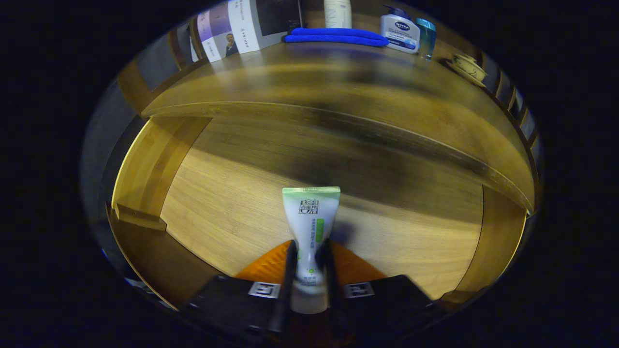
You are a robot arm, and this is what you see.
> Tell me if the surface at column 280, row 217 is beyond 3.2 in from the camera. Return JSON.
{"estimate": true}
> Give me the range from the camera to the open drawer at column 232, row 203. (in inches) Return JSON.
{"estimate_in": 6.7}
> The surface at column 315, row 239 closer than 2 in to the lens? Return JSON.
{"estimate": false}
